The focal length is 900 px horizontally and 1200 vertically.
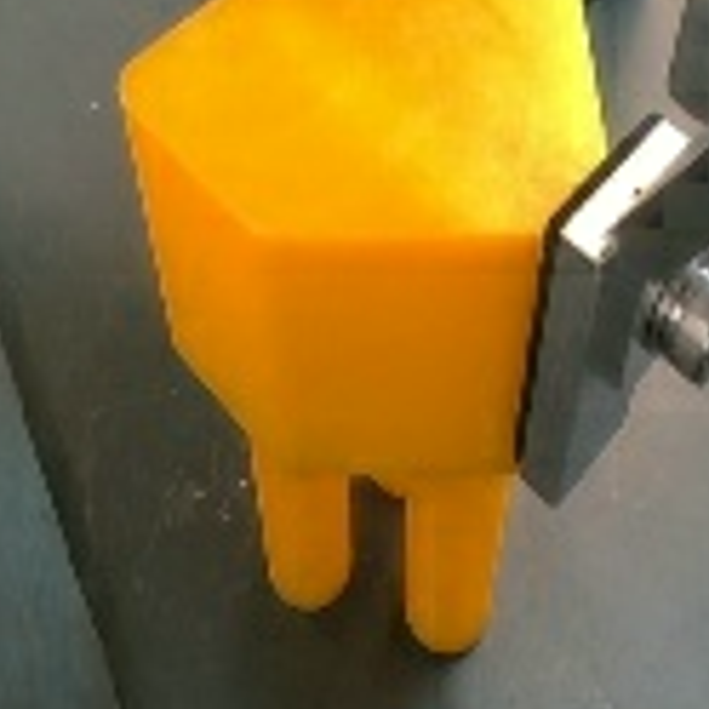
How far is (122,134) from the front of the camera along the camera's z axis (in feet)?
0.87

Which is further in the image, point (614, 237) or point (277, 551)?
point (277, 551)

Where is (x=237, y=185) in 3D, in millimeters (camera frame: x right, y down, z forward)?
(-16, -17, 122)

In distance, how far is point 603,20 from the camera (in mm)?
291

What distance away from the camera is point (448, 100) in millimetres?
129

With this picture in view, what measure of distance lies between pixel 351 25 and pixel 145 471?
4.20 inches

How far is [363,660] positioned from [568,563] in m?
0.05

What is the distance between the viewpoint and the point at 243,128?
0.13m

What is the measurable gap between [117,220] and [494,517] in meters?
0.13

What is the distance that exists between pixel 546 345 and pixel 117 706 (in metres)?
0.10

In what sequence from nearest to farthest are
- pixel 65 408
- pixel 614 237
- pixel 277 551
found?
1. pixel 614 237
2. pixel 277 551
3. pixel 65 408

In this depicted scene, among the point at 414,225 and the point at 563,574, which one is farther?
the point at 563,574

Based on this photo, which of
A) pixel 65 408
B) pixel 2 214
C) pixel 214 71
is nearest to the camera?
pixel 214 71

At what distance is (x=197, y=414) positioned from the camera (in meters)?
0.22

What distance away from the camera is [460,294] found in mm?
121

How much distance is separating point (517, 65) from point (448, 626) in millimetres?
89

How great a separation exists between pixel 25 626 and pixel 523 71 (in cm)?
11.9

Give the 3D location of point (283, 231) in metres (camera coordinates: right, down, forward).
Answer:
(-0.009, -0.012, 0.118)

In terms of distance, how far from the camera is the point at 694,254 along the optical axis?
0.369ft

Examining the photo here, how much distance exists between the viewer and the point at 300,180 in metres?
0.12

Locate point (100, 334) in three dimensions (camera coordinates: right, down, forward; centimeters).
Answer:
(-6.5, -0.4, 23.1)

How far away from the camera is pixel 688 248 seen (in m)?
0.11

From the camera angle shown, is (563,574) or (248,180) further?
(563,574)
